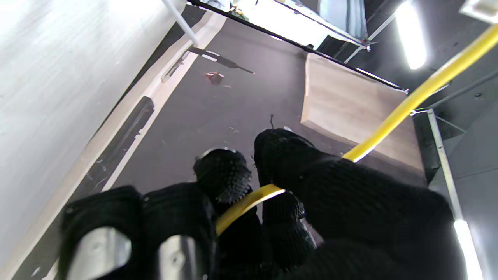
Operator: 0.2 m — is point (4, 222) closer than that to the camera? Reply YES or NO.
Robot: NO
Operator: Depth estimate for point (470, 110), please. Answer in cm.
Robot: About 216.3 cm
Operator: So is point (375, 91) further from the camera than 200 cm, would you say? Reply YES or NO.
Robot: NO
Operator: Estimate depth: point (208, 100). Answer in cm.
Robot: About 69.0 cm
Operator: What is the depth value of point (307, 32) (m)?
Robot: About 1.559 m
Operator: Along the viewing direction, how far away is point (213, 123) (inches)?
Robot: About 25.7 in
